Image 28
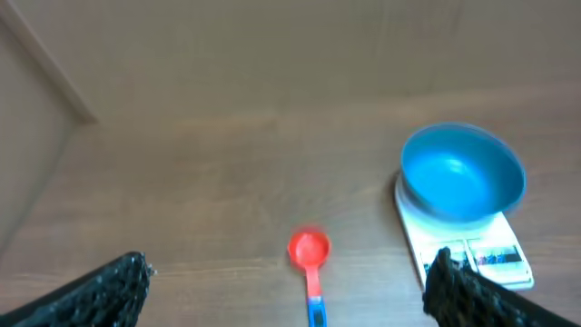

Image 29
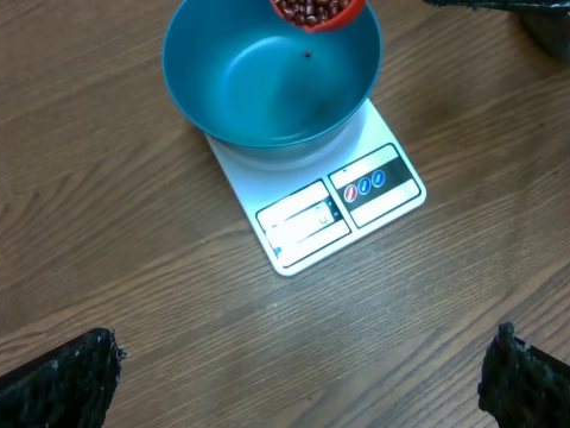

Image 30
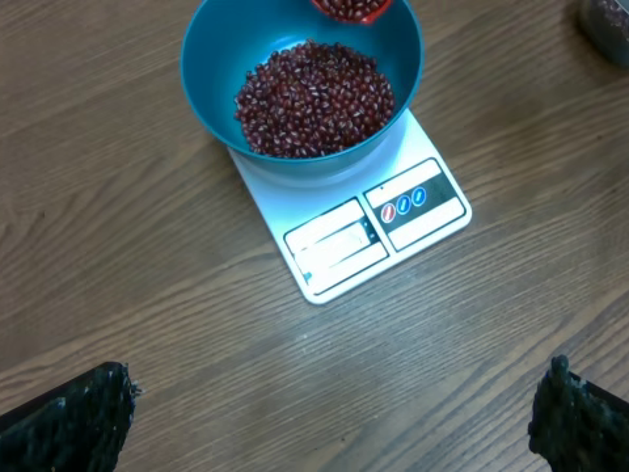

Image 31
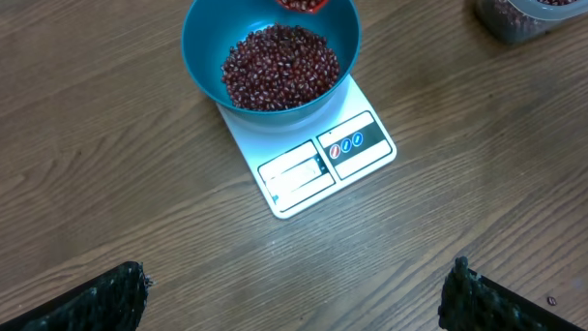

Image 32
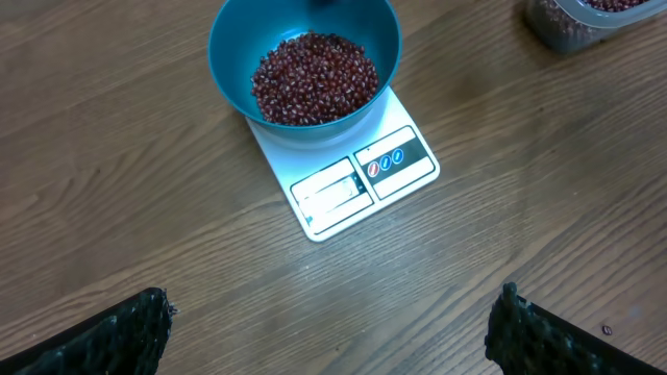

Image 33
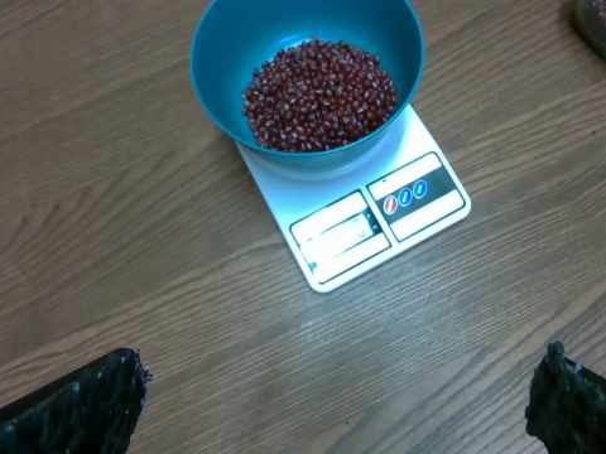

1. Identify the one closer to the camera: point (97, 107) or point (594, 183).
It looks like point (594, 183) is nearer.
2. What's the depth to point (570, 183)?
Looks like 0.344 m.
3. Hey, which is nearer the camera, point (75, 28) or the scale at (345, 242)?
Should be the scale at (345, 242).
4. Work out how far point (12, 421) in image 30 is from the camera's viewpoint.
Roughly 0.068 m from the viewpoint.
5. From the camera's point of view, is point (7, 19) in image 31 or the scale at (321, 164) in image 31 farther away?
Farther: point (7, 19) in image 31
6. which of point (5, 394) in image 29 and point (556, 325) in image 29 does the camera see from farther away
Point (556, 325) in image 29.
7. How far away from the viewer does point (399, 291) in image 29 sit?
Approximately 0.334 m.
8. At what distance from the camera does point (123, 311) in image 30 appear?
0.360 m.
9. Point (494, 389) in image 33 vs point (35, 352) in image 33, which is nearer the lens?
Point (494, 389) in image 33 is in front.
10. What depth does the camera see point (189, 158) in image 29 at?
Close to 0.389 m.
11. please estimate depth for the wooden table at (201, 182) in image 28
Estimated at 0.585 m.
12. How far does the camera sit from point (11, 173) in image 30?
It's about 0.409 m away.
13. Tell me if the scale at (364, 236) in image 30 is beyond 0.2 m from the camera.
Yes
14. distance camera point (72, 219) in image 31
Somewhere near 0.358 m.
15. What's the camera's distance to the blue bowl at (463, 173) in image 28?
It's roughly 0.493 m from the lens.
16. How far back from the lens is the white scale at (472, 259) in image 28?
Its depth is about 0.430 m.
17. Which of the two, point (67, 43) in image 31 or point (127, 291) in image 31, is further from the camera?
Point (67, 43) in image 31 lies farther out.
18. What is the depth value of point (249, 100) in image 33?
Its depth is about 0.354 m.
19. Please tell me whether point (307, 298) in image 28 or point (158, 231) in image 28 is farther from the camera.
That would be point (158, 231) in image 28.
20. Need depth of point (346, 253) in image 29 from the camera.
About 0.347 m from the camera.
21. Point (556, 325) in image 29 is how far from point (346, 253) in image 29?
Estimated: 0.189 m.
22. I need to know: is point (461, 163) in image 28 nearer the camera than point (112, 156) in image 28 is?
Yes
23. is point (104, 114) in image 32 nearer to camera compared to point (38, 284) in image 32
No
